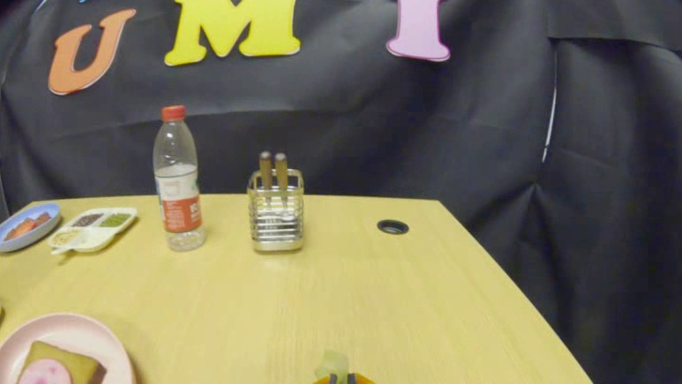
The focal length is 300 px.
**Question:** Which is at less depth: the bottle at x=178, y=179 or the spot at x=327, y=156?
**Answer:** bottle at x=178, y=179

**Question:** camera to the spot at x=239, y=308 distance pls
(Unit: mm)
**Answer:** 294

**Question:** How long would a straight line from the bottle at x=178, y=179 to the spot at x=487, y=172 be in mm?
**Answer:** 759

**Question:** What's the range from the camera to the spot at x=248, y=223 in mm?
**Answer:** 521

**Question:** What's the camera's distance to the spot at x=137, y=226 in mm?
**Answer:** 490

